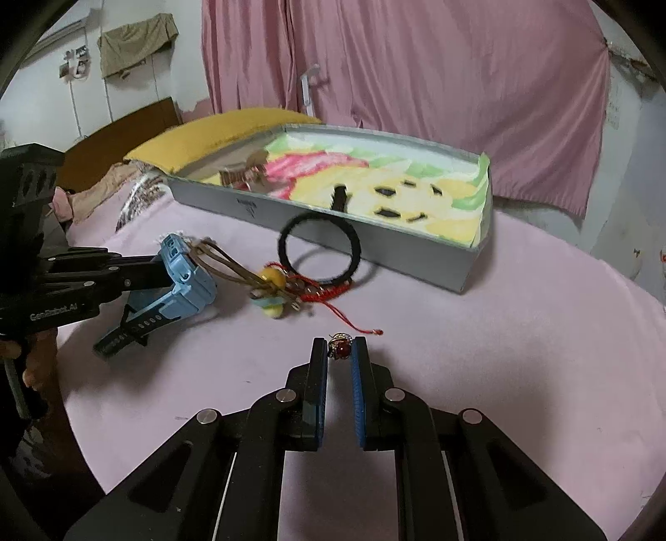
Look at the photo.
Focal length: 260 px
If you measured from the camera, would the surface at (361, 363) or the surface at (399, 295) be closer?
Options: the surface at (399, 295) | the surface at (361, 363)
the surface at (361, 363)
From the camera's viewpoint, is the surface at (287, 137) closer in than the surface at (210, 107)?
Options: No | Yes
Yes
The surface at (236, 156) is how far from the camera?
Options: 343 mm | 651 mm | 2348 mm | 1236 mm
343 mm
Please tell me the depth of the surface at (140, 416) as seen from the camera.
Options: 150 mm | 105 mm
105 mm
how far away is the surface at (145, 445) from the camera in this shot
Options: 93 mm | 28 mm | 51 mm
93 mm
What's the spatial distance between the surface at (210, 107) and the surface at (287, 137)?
Options: 1985 mm | 3901 mm
1985 mm
